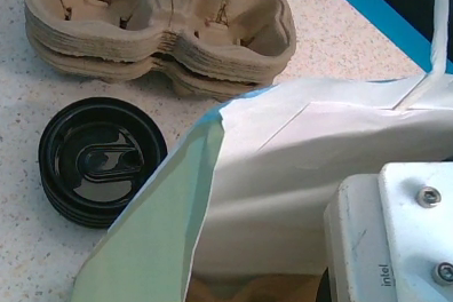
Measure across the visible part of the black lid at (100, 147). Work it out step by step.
Actual span ≈ 9.2 cm
Endpoints: (53, 206), (134, 107)
Span in pixels = √((134 - 53)² + (206 - 107)²) = 128 px
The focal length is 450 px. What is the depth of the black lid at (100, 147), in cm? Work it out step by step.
Depth = focal length × actual span / span in pixels = 450 × 9.2 / 128 = 32.3 cm
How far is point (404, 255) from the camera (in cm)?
11.0
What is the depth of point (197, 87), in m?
0.37
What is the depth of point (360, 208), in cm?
12.1
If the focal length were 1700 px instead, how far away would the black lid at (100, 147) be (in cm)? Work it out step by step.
Depth = focal length × actual span / span in pixels = 1700 × 9.2 / 128 = 122.2 cm
